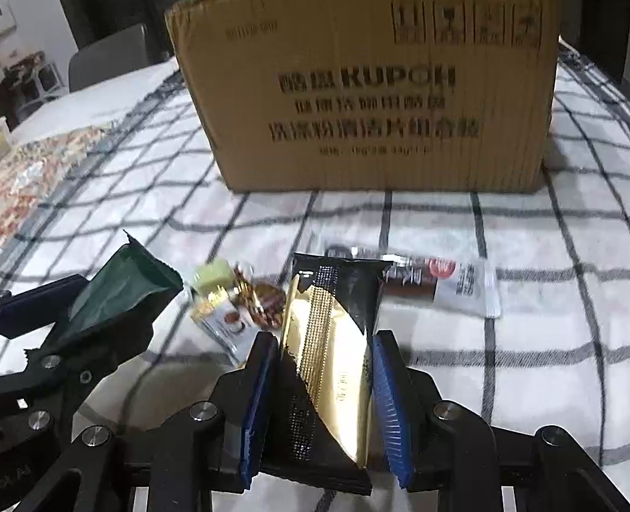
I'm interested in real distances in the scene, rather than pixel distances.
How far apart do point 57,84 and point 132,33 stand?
1522 mm

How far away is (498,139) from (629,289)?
125 millimetres

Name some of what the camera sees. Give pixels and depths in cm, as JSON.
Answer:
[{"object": "cardboard box", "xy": [367, 82], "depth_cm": 19.1}, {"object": "gold packet", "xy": [331, 363], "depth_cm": 11.6}]

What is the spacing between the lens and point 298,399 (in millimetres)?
110

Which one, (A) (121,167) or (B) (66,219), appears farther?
(A) (121,167)

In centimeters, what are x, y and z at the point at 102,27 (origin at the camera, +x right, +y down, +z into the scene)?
(-120.2, -125.9, 151.3)

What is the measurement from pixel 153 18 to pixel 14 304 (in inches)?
75.87

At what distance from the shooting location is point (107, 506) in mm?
51

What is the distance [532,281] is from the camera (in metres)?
0.18

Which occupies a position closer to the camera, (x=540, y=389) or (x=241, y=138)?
(x=540, y=389)

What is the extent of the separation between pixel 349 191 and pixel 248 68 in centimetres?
11.2

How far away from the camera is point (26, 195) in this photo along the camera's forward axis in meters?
0.42

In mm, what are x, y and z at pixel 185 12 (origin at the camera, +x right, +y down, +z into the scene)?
(-78, -142, 173)

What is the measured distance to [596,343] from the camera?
0.471ft

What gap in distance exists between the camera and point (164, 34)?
1519 millimetres

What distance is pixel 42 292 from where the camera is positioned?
137mm

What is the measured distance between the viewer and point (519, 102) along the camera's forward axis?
6.90 inches

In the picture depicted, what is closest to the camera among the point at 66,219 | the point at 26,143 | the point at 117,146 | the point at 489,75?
the point at 489,75
